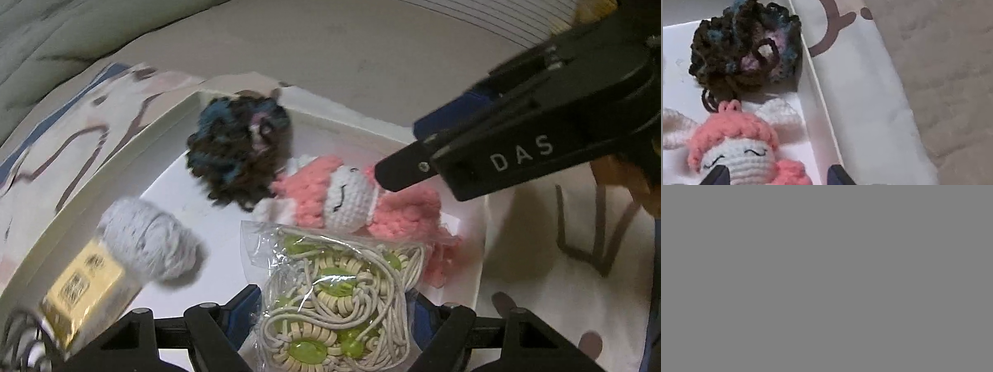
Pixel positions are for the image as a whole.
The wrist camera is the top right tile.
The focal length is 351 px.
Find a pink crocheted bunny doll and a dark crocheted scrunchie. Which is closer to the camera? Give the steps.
Pink crocheted bunny doll: at (755, 182), depth ~ 19.5 cm
Dark crocheted scrunchie: at (746, 47), depth ~ 25.3 cm
Comparison: 19.5 < 25.3
Answer: pink crocheted bunny doll
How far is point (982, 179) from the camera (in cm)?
25.2
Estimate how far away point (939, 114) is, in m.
0.291
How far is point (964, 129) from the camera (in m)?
0.281
